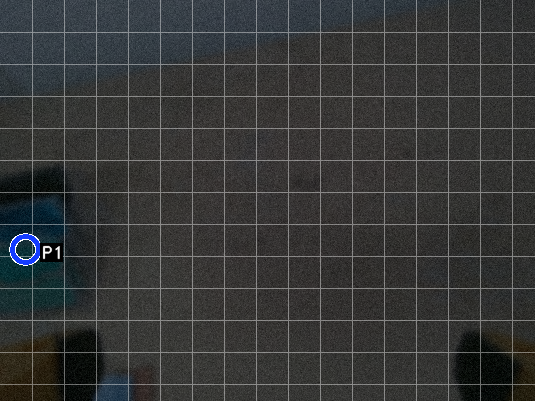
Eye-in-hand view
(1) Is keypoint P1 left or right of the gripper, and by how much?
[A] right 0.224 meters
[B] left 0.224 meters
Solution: B
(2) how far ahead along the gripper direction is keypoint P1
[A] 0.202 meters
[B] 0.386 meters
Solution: A
